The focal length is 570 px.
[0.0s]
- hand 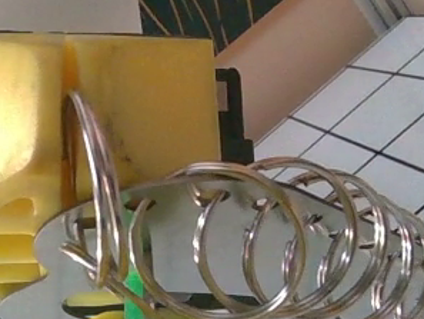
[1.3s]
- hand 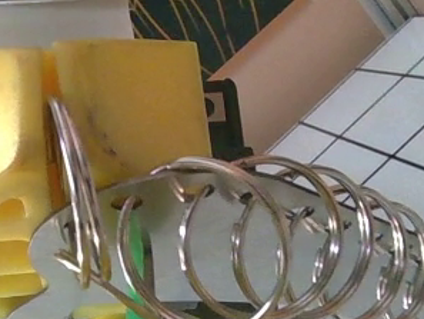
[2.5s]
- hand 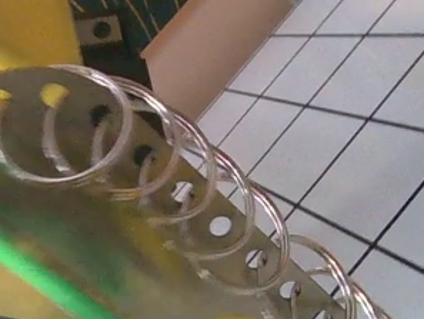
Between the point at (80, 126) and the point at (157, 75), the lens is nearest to the point at (80, 126).
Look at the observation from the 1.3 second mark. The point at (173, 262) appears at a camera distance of 89 mm.
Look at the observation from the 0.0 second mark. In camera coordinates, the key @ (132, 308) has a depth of 81 mm.
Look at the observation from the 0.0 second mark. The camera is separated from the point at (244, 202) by 86 mm.
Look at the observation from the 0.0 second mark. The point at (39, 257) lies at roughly 81 mm from the camera.
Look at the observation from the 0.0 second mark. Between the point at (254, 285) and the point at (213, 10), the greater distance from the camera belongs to the point at (213, 10).
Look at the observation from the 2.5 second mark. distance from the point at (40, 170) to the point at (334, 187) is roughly 421 mm
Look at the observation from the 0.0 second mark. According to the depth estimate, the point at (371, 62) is 720 mm from the camera.
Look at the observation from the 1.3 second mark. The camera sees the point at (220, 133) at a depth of 159 mm.
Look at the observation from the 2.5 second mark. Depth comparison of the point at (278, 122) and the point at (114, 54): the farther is the point at (278, 122).
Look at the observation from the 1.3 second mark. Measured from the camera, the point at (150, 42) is 81 mm away.
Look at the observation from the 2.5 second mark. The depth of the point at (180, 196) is 98 mm.
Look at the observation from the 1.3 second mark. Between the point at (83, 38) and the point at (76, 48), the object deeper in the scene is the point at (83, 38).
